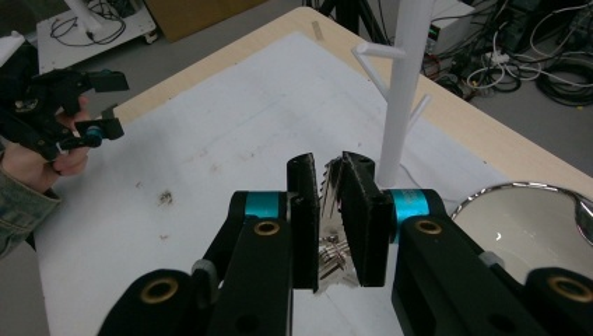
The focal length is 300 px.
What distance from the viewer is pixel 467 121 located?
16.01 inches

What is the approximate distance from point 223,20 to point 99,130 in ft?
5.858

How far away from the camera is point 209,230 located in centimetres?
36.6

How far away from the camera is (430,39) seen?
135.3 centimetres

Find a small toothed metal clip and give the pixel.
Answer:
[332, 184]

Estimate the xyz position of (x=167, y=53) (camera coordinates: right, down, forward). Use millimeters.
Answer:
(-743, -664, 1747)

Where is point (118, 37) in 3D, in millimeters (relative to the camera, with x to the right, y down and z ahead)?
(-1021, -758, 1732)

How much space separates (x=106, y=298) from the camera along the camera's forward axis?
338 mm

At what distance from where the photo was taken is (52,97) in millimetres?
352

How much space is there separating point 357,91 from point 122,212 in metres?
0.369

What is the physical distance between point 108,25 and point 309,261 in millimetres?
2248

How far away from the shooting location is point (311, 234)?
0.082 metres

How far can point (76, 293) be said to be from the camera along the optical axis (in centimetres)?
34.7

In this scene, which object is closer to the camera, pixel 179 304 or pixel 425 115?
pixel 179 304

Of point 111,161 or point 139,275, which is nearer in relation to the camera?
point 139,275

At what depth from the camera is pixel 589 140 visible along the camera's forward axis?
41.74 inches

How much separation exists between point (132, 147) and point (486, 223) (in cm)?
46.7
